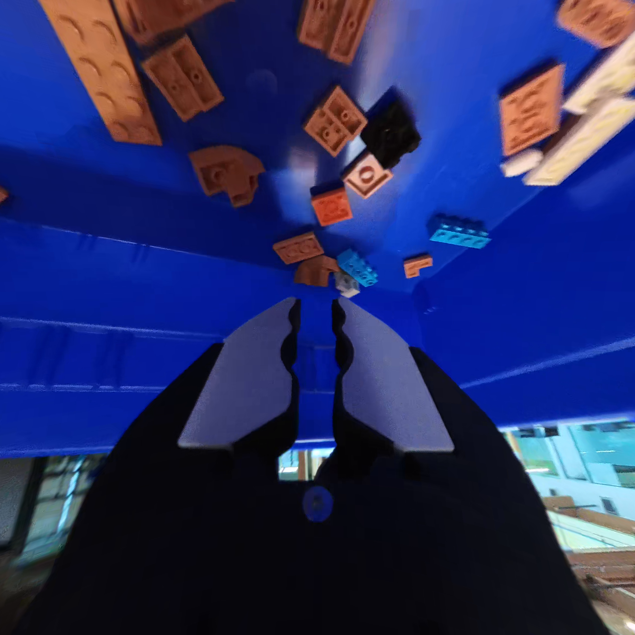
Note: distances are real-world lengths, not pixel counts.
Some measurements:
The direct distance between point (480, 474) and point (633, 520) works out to 7639 millimetres.
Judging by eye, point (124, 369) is 121 millimetres from the camera.
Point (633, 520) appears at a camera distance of 4464 millimetres.
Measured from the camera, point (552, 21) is 75 millimetres away.
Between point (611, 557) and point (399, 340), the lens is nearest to point (399, 340).
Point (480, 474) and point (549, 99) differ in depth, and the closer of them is point (480, 474).
